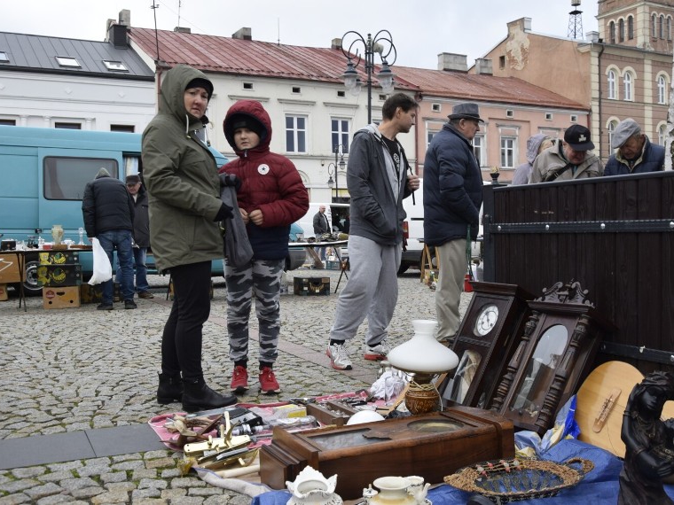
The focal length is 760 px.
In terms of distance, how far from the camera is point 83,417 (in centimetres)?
445

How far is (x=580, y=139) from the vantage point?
18.7 feet

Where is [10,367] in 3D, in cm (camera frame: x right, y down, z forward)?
(-263, 92, 612)

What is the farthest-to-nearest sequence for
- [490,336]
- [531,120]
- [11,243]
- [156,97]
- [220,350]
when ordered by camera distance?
[531,120], [156,97], [11,243], [220,350], [490,336]

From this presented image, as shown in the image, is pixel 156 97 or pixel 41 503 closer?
pixel 41 503

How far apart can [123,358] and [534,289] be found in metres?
3.69

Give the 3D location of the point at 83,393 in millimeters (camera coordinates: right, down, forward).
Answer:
(-1692, 945, 5092)

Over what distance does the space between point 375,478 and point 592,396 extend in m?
1.21

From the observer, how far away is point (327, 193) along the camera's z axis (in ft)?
110

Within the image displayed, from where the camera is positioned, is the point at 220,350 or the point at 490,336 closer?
the point at 490,336

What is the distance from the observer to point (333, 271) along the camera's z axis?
71.2ft

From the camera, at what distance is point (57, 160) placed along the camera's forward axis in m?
12.8

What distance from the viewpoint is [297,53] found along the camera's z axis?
3692 cm

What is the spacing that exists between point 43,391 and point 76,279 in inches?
248

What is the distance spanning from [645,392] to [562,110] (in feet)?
130

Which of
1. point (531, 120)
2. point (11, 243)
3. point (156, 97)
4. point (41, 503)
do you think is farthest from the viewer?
point (531, 120)

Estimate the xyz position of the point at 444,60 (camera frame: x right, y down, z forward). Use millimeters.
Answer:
(5941, -10588, 42175)

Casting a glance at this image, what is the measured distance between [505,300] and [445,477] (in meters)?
1.51

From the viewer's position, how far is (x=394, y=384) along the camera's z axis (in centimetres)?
459

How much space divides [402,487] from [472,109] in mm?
4008

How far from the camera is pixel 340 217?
82.1 feet

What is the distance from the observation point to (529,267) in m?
4.46
